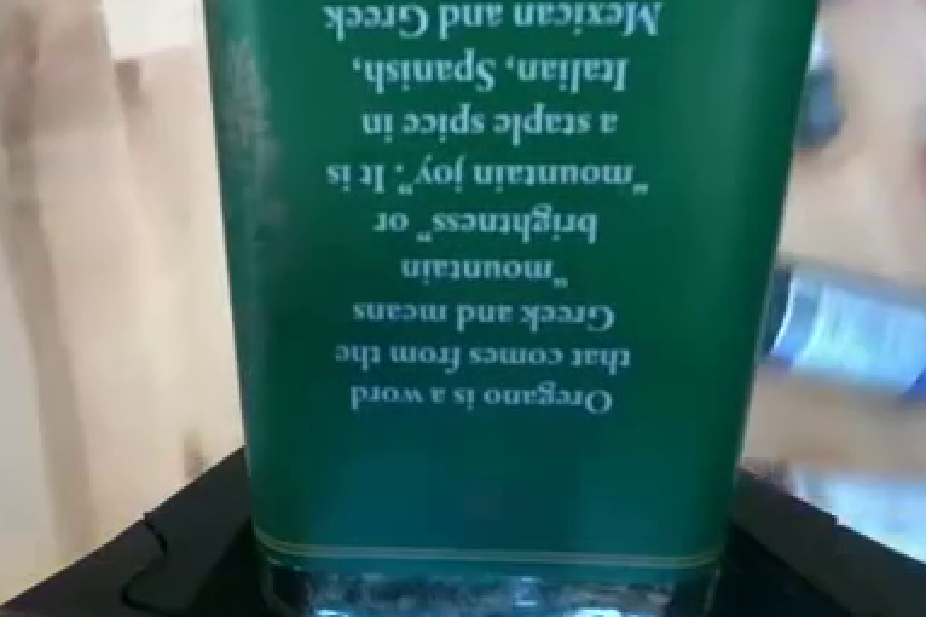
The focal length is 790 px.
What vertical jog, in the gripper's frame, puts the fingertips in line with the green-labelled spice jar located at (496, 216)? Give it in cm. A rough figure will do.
up 4
